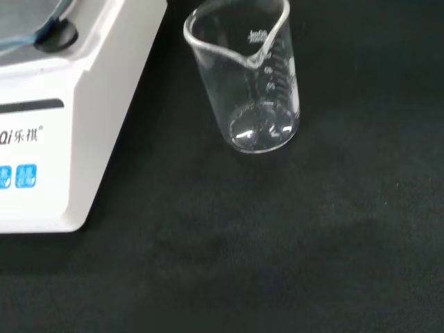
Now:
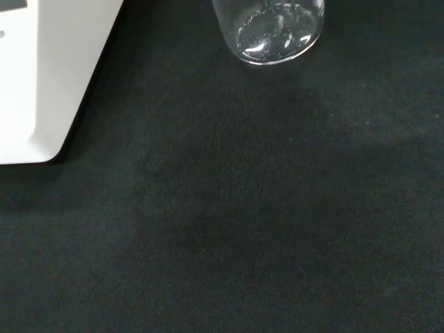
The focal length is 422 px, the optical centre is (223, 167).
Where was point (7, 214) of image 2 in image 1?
[37, 274]
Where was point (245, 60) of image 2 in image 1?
[237, 149]
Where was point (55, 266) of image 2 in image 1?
[80, 321]
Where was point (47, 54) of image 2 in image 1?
[79, 143]
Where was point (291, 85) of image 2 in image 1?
[274, 171]
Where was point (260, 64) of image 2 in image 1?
[249, 152]
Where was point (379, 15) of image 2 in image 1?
[342, 117]
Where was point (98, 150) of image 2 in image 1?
[115, 221]
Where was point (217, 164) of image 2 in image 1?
[215, 235]
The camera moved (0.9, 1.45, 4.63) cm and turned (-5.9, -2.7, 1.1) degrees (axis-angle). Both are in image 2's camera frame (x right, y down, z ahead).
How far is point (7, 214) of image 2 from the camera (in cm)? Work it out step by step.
Same point in image 1: (37, 274)
Lens distortion: small
Corrected for the turn = (37, 274) rotated by (5.9, 2.7, -1.1) degrees = (65, 230)
Disparity in x = 65 - 7 = 58 px
Pixels from centre = 65 - 223 = -158 px
Depth = (focal length · move right - pixels from centre · move ahead) / disparity = (422 · 0.9 - (-158) · 4.63) / 58 = (379.8 - (-731.54)) / 58 = 1111.34 / 58 = 19.2 cm
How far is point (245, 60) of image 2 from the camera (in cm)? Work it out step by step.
Same point in image 1: (237, 149)
Lens distortion: small
Corrected for the turn = (237, 149) rotated by (5.9, 2.7, -1.1) degrees = (256, 105)
Disparity in y = 105 - 60 = 45 px
Pixels from centre = 105 - 167 = -62 px
Depth = (focal length · move down - pixels from centre · move ahead) / disparity = (422 · 1.45 - (-62) · 4.63) / 45 = (611.9 - (-287.06)) / 45 = 898.96 / 45 = 20.0 cm
